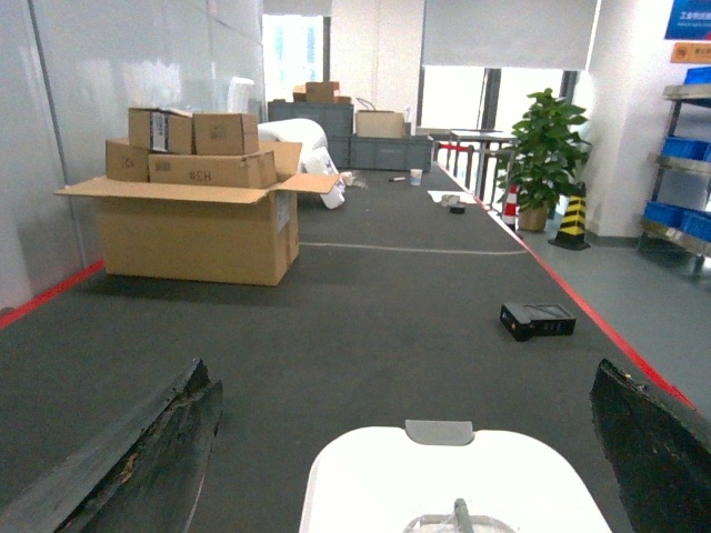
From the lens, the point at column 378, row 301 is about 1.088 metres away.
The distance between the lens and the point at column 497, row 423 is 0.673 metres.
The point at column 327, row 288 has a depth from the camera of 1.151 metres.
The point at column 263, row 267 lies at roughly 1.128 metres from the camera.
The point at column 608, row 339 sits 0.935 metres from the camera.
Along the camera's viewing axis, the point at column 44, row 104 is 1.063 metres out.
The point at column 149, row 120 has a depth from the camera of 1.058 metres.
